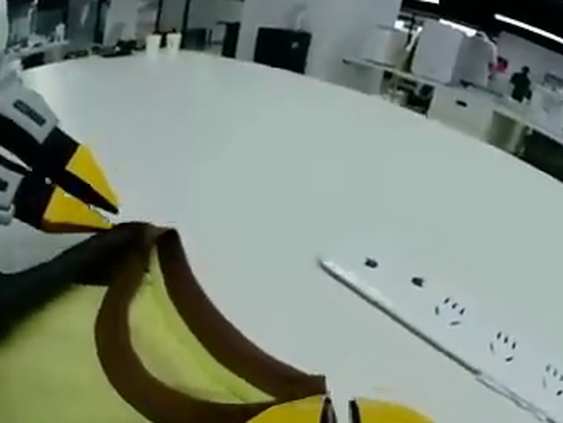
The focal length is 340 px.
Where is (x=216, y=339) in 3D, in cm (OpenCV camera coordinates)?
(-3.2, 6.0, 15.3)

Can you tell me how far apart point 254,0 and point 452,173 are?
10.096ft

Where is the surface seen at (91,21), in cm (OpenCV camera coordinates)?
(-374.7, -362.1, 500.4)

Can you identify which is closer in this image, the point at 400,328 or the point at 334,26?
the point at 400,328

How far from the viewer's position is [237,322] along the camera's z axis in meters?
0.173

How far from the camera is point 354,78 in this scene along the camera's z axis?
2842mm

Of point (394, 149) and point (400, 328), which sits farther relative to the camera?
point (394, 149)

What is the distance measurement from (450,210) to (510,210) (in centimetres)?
10.7

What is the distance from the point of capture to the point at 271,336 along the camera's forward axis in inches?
6.56

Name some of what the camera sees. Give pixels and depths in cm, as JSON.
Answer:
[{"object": "white power strip", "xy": [494, 346], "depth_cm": 16.6}]

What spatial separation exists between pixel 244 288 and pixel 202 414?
0.282ft

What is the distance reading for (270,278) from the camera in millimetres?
205

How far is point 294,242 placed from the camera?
240mm

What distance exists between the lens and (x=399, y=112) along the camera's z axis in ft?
2.286

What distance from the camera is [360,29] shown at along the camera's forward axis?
2.588m

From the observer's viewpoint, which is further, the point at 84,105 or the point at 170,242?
the point at 84,105

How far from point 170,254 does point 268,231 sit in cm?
8.0

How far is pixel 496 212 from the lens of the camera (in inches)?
13.09
